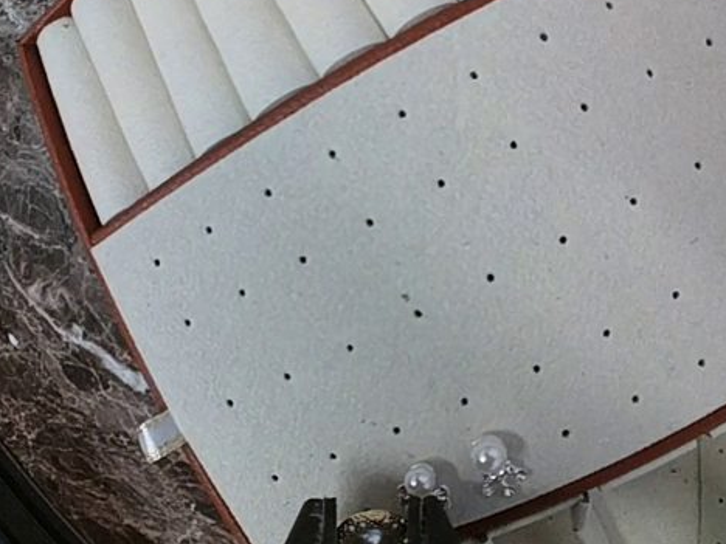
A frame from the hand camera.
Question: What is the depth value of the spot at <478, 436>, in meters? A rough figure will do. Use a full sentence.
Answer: The spot at <478, 436> lies at roughly 0.09 meters from the camera.

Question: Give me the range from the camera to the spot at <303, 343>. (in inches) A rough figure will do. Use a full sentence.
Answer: From where the picture was taken, the spot at <303, 343> is about 4 inches away.

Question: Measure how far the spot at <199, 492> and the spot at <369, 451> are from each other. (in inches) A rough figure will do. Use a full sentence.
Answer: The spot at <369, 451> lies at a distance from the spot at <199, 492> of about 3 inches.

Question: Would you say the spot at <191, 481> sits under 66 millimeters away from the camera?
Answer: no

